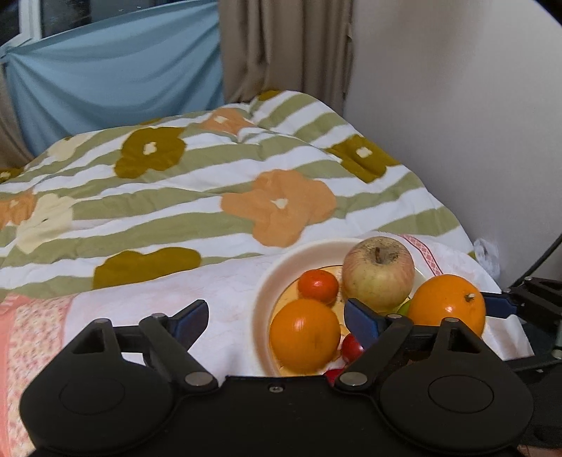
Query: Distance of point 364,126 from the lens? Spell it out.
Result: one thousand one hundred thirty-nine millimetres
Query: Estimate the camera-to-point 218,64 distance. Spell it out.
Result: one thousand fifty-seven millimetres
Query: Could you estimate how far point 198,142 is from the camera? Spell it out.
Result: seven hundred five millimetres
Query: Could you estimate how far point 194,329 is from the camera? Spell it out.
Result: one hundred twenty-four millimetres
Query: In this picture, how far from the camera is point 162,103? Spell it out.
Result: one thousand ninety-two millimetres
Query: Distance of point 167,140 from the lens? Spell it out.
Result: seven hundred twenty-three millimetres
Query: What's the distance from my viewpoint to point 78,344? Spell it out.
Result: seventy millimetres
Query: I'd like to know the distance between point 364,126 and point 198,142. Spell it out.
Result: eight hundred thirty-nine millimetres
